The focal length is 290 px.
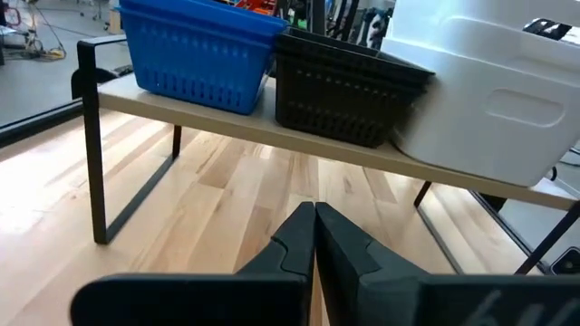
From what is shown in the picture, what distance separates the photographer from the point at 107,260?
253 millimetres

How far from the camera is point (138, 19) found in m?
0.190

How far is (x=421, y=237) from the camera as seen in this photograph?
39.3 centimetres

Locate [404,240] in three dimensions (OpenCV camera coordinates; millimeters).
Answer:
(146, 97, 379)

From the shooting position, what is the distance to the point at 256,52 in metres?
0.203

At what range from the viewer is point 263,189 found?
40.7 centimetres

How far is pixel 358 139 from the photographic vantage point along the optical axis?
0.236m

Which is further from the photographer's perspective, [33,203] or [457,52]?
[33,203]

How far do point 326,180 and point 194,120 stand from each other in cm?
29.2

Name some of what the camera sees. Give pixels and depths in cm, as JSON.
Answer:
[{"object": "shelf", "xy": [181, 111], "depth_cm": 21.3}]

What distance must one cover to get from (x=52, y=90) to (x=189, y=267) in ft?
10.215

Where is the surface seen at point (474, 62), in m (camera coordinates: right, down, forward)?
(0.121, -0.068, 0.192)

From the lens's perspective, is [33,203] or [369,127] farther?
[33,203]

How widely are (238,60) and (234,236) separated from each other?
188mm

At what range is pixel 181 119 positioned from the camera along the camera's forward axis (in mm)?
215

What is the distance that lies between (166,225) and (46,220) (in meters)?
0.108

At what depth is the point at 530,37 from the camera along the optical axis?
182mm

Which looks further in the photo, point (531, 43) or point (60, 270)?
point (60, 270)
